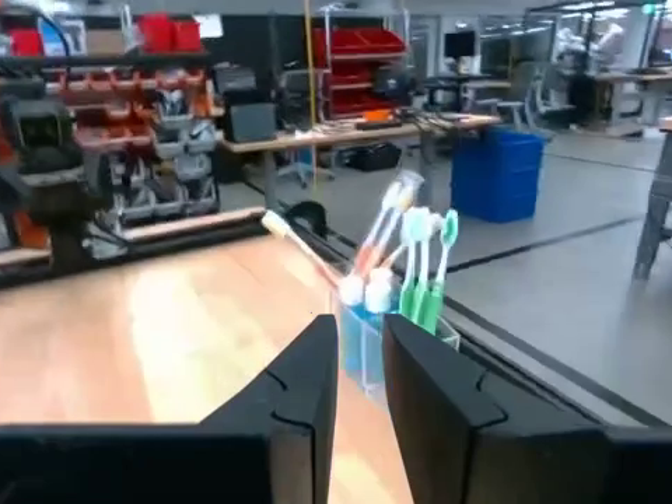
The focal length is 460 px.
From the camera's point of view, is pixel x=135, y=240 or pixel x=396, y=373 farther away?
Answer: pixel x=135, y=240
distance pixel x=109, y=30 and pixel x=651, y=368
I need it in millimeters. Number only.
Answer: 2747
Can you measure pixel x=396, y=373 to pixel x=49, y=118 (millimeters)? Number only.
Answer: 589
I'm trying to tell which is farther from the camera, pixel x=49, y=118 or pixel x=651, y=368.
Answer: pixel x=651, y=368
